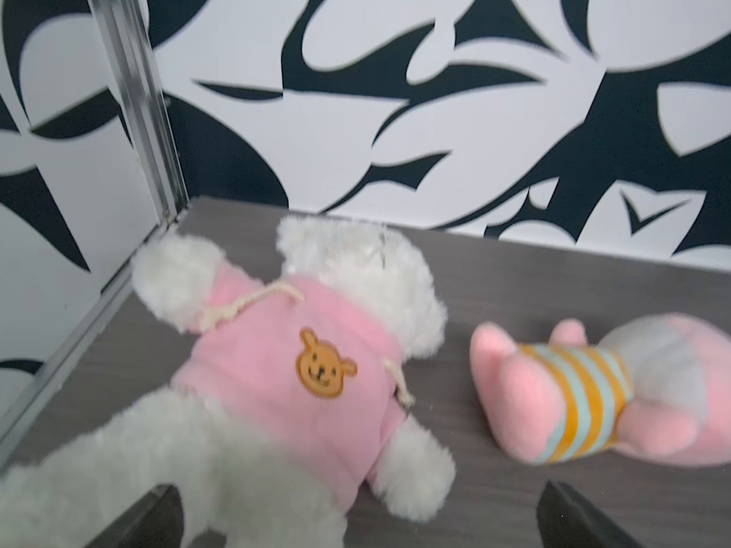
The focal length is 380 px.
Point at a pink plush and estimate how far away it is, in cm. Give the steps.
Position in the image: (667, 396)
Edge pixels: (648, 316), (653, 461)
Size in pixels = √((653 − 648)² + (461 − 316)²) = 145 px
Actual size ≈ 9.3 cm
Distance from the camera = focal length × actual size / size in pixels = 380 × 9.3 / 145 = 24.4 cm
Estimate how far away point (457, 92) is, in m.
0.392
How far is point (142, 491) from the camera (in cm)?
14.3
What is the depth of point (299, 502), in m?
0.187
